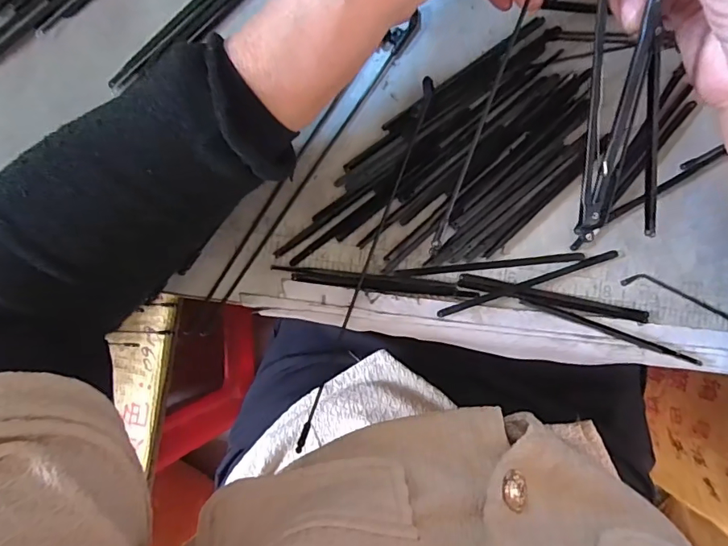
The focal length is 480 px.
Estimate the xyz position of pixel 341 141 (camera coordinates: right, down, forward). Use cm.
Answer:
(-1.2, -7.1, 26.2)

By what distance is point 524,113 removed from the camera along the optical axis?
0.844 feet

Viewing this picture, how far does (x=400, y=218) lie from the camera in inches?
10.23

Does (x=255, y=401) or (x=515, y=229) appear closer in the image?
(x=515, y=229)

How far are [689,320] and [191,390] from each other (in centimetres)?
68.9

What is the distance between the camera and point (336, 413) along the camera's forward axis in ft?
1.156

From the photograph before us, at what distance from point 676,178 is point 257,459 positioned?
0.332 meters

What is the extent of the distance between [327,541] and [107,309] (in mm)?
154

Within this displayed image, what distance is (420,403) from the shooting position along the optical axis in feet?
1.135

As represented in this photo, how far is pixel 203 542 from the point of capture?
20.7cm

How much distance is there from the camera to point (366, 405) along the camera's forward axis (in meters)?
0.350

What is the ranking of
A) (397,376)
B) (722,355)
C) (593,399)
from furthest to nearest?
(593,399) > (397,376) > (722,355)

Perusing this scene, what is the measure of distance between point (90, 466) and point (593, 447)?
0.336 meters

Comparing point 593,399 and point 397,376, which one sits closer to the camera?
point 397,376

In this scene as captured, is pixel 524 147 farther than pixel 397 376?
No

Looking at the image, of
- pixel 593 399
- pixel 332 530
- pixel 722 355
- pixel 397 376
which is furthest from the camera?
pixel 593 399

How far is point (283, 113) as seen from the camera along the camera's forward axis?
0.186 metres

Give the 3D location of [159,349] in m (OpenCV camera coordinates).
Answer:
(-0.207, 0.077, 0.491)

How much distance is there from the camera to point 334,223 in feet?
0.858

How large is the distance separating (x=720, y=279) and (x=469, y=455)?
163mm

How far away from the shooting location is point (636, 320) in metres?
0.255

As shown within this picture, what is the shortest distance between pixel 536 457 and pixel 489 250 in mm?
106

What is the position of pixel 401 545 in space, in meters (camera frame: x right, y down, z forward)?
(0.015, 0.112, 0.199)
